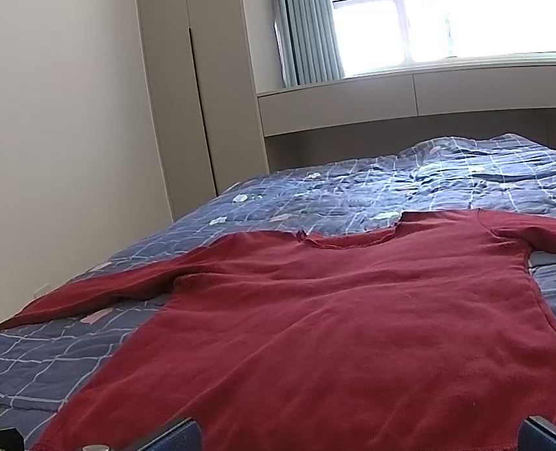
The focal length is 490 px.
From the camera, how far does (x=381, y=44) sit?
256.8cm

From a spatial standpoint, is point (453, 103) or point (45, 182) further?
point (453, 103)

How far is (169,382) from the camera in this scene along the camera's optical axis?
371 millimetres

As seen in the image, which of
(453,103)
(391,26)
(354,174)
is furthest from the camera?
(391,26)

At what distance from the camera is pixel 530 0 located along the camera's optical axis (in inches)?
87.42

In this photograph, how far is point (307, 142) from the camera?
95.66 inches

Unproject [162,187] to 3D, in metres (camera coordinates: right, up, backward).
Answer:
(-0.581, 0.201, -2.416)

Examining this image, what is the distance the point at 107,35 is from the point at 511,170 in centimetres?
184.2

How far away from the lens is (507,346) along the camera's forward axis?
0.30m

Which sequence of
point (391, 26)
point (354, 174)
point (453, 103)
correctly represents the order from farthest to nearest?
point (391, 26) > point (453, 103) > point (354, 174)

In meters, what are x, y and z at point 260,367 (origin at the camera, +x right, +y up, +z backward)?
(-0.014, -0.102, -0.343)

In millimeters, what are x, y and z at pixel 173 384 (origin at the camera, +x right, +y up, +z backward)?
(-85, -122, -367)

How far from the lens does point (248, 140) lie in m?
2.27

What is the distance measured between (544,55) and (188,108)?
1.86 metres

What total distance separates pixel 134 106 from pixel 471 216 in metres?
1.95

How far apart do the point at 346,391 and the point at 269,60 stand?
234.4 centimetres

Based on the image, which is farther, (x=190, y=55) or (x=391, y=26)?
(x=391, y=26)

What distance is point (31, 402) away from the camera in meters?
0.40

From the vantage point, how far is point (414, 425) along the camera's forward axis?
0.25m

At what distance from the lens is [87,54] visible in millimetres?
1926

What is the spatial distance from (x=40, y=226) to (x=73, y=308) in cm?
116.0

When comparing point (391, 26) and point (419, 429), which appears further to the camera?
point (391, 26)

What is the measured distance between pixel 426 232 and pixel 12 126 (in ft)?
4.96
